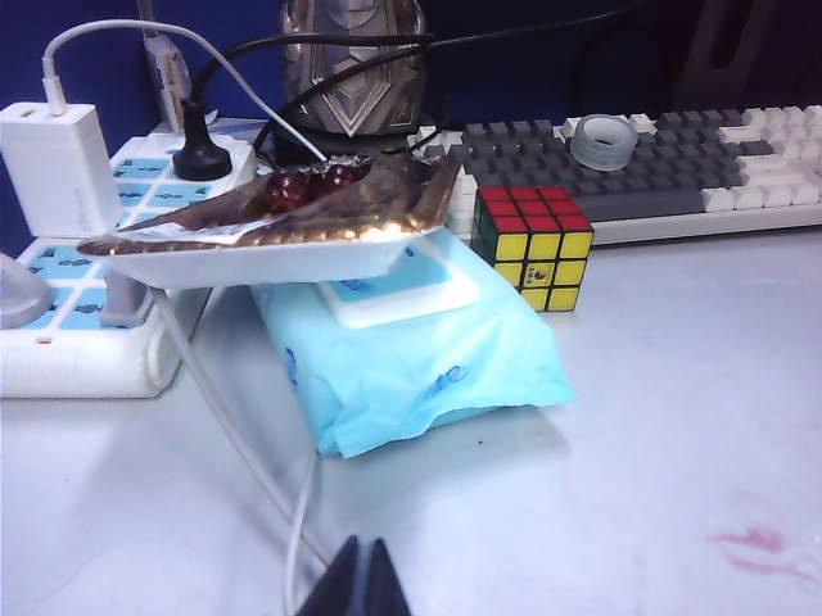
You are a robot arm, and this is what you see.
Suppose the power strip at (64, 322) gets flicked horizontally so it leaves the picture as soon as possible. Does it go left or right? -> left
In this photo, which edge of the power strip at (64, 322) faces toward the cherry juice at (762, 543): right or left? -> right
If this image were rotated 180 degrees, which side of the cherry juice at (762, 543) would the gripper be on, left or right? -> right
